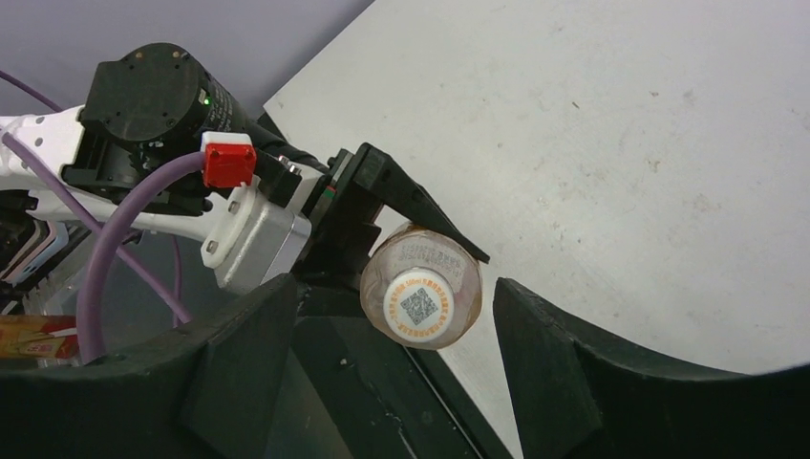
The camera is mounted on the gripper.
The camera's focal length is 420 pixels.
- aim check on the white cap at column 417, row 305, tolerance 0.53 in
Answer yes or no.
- no
